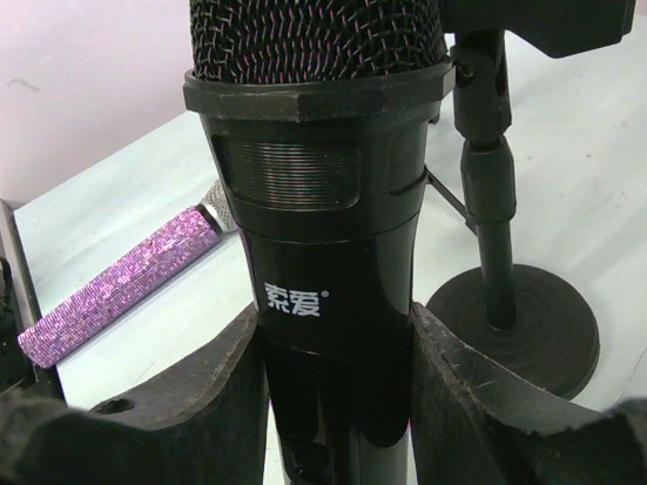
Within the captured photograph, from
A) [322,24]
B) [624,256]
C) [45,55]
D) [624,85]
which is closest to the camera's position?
[322,24]

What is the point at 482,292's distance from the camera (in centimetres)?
33.5

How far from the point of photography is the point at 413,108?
83mm

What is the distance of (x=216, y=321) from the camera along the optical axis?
41.6cm

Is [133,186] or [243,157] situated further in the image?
[133,186]

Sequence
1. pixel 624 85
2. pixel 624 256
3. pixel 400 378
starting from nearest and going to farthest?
pixel 400 378 < pixel 624 256 < pixel 624 85

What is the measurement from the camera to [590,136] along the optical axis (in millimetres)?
437

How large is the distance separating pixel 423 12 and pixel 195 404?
0.233 ft

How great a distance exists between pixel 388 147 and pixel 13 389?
44.6cm

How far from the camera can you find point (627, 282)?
12.65 inches

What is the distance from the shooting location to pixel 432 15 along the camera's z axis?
0.083m

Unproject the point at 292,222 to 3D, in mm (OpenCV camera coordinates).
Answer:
(-5, -4, 90)

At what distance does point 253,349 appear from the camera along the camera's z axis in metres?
0.112

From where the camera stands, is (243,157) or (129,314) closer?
(243,157)

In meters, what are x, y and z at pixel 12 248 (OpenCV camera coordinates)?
(-0.366, 0.007, 0.604)

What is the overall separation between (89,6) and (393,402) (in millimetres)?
745

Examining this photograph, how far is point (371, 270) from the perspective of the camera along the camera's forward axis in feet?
0.317

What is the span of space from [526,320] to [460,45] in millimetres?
185

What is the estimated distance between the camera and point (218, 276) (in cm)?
45.6

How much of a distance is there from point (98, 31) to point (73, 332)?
1.530ft

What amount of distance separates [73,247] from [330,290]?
551mm

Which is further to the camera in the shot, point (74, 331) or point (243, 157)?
point (74, 331)

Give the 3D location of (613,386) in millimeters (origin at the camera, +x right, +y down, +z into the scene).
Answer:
(164, 82, 277)
